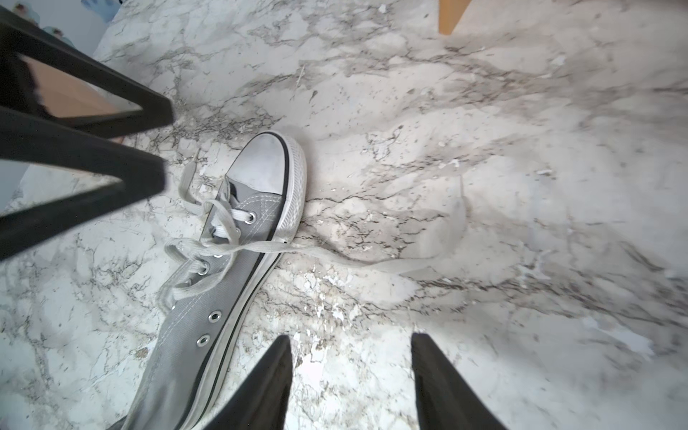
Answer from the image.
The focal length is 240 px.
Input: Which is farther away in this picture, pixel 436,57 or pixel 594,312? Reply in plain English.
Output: Comparing pixel 436,57 with pixel 594,312, the object at greater depth is pixel 436,57.
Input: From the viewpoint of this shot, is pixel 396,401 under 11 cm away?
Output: nope
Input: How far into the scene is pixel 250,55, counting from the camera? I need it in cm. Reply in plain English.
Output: Pixel 250,55 appears at a camera distance of 32.0 cm.
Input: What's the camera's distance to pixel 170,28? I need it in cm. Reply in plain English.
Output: The photo places pixel 170,28 at a depth of 40.9 cm.
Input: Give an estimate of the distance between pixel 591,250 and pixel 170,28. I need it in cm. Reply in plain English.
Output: A straight line from pixel 591,250 to pixel 170,28 would be 61.1 cm long.
